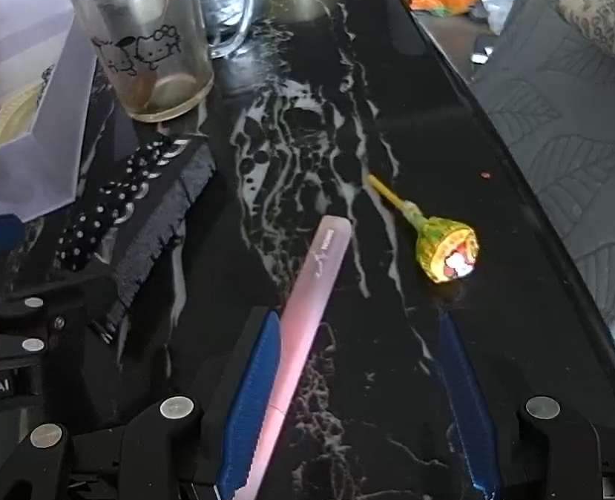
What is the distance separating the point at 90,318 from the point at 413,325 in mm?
135

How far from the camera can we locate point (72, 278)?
0.167 m

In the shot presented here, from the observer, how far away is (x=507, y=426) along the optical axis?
73 millimetres

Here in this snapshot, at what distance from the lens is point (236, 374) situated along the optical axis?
0.093 m

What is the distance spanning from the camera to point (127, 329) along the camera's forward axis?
20.8cm

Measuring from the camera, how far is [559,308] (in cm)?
17.8

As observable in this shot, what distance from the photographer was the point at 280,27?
14.49 inches

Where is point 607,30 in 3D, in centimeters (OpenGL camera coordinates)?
(19.4, 14.0, -22.4)

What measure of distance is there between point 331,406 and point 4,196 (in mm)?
236

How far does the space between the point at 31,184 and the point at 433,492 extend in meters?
0.272

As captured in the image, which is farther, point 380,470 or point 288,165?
point 288,165

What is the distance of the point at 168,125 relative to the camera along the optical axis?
0.989 feet

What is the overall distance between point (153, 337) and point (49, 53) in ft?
1.152

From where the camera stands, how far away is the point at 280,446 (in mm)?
166

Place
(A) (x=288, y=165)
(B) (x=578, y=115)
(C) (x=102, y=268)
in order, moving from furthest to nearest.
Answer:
(B) (x=578, y=115) > (A) (x=288, y=165) > (C) (x=102, y=268)

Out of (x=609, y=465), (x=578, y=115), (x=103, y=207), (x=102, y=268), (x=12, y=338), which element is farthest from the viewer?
(x=578, y=115)

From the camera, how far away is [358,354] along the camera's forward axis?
0.603ft

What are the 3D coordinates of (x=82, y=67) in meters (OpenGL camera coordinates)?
(-0.201, 0.151, -0.342)

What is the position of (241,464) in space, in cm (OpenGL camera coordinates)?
(-1.3, -4.1, -8.0)

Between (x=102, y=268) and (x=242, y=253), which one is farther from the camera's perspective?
(x=242, y=253)

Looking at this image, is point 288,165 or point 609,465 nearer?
point 609,465

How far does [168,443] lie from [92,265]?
15.1cm

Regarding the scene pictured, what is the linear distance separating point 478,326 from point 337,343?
5.9 cm
